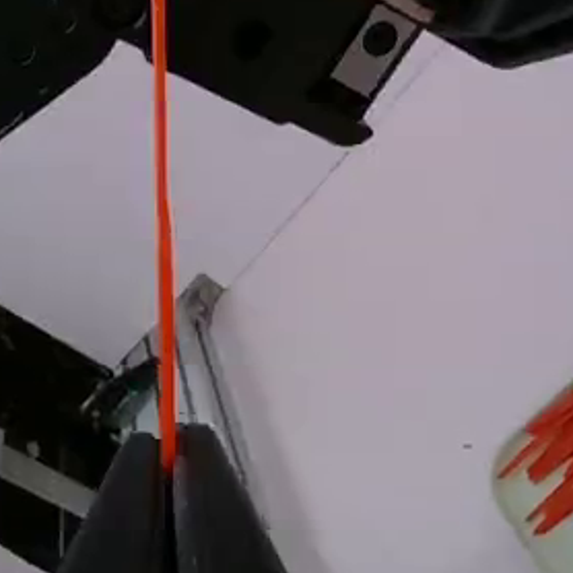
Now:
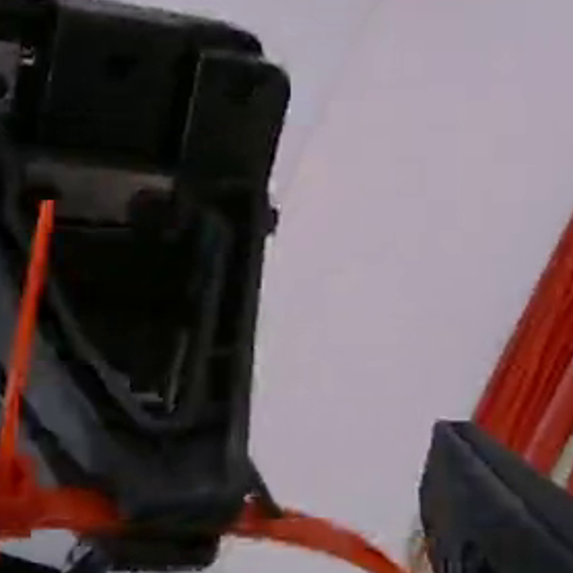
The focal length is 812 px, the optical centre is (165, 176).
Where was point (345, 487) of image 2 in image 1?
[440, 373]
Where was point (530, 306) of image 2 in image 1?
out of view
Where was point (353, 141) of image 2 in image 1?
hidden
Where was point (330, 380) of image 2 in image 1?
[449, 261]
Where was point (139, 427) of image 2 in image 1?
on the gripper
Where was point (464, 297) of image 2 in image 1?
out of view
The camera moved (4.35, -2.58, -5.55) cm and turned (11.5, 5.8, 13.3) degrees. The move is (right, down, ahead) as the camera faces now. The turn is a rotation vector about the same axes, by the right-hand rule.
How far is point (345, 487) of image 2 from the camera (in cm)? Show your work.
Same point in image 1: (440, 373)
Lens distortion: small
Without the rotation = (440, 373) rotated by (-11.5, -5.8, -13.3) degrees = (424, 482)
Parallax in x = 424 - 345 = 79 px
Pixels from centre = 424 - 165 = 259 px
Depth = (focal length · move right - pixels from centre · move ahead) / parallax = (812 · 4.35 - 259 · (-5.55)) / 79 = (3532.2 - (-1437.45)) / 79 = 4969.65 / 79 = 62.9 cm
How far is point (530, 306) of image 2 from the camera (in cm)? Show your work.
Same point in image 1: out of view, so can't triangulate
Depth ≈ 53.2 cm
